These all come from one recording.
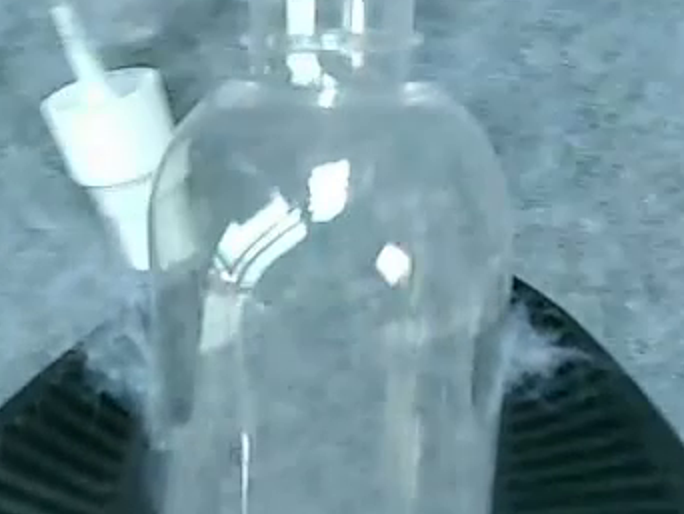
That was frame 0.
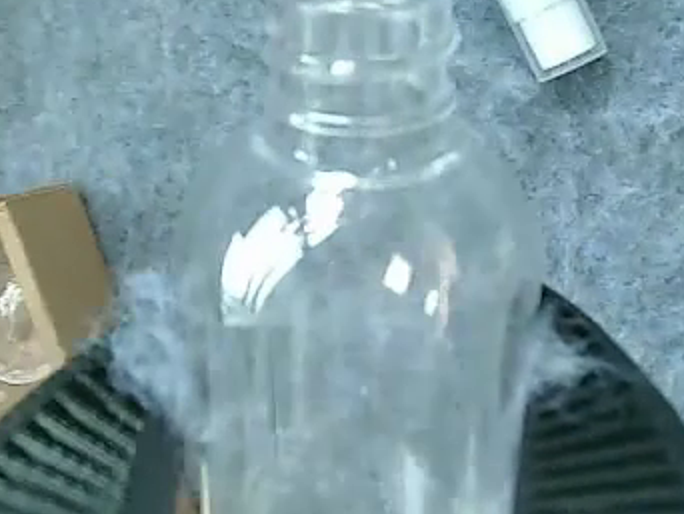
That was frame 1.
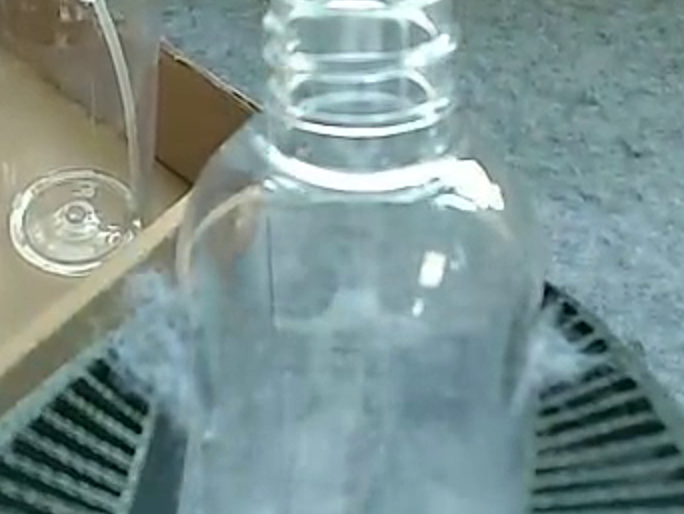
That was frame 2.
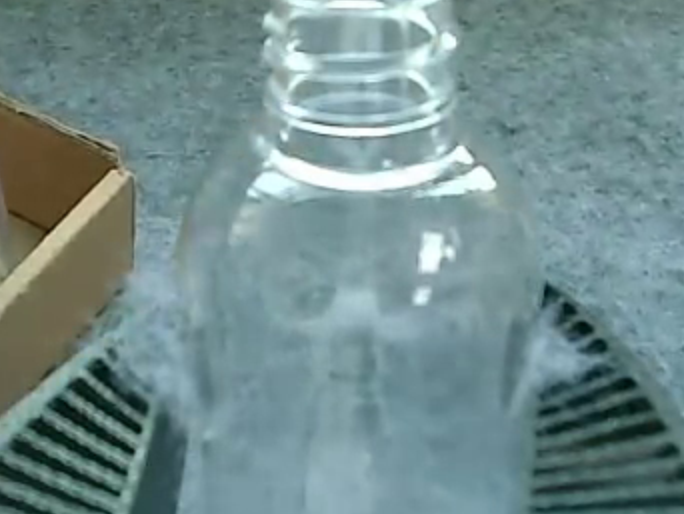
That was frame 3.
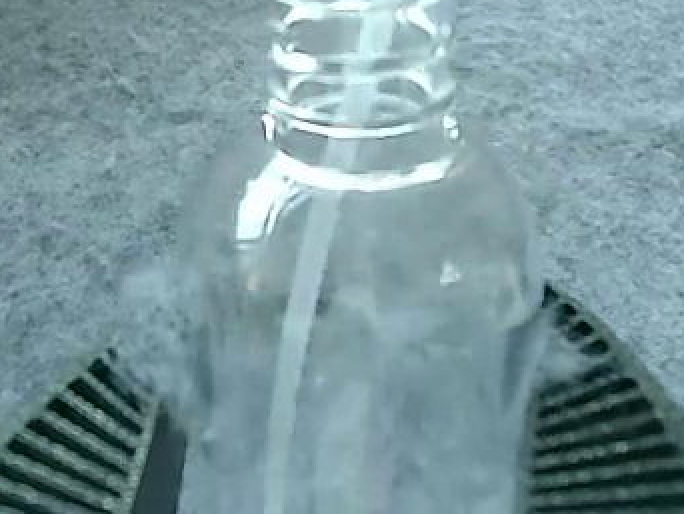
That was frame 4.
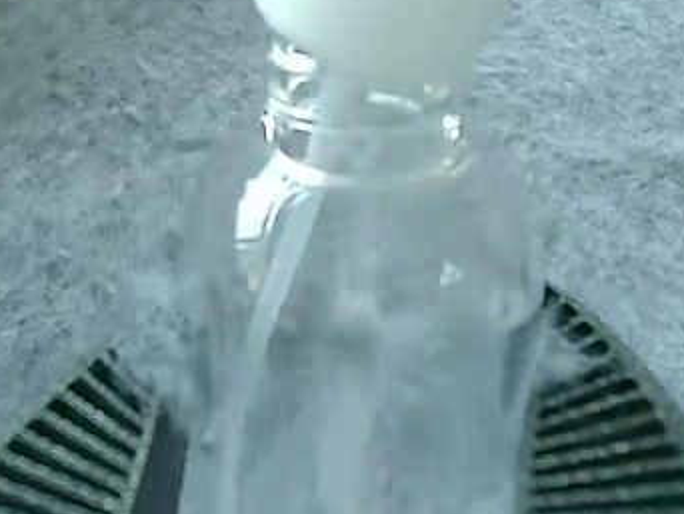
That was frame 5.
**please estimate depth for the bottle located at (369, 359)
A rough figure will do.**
109 millimetres, roughly.

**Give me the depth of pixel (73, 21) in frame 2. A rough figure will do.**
Estimated at 179 millimetres.

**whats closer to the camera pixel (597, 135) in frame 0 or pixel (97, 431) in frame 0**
That's pixel (97, 431) in frame 0.

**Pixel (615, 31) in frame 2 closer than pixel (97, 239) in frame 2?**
No.

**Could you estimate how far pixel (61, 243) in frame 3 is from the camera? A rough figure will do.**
Around 200 millimetres.

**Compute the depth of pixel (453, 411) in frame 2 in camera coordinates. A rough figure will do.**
About 113 millimetres from the camera.

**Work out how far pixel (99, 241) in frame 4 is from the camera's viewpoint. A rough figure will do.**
Roughly 257 millimetres.

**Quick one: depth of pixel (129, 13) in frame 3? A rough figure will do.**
327 millimetres from the camera.

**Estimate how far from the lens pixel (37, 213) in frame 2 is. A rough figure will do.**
About 238 millimetres.

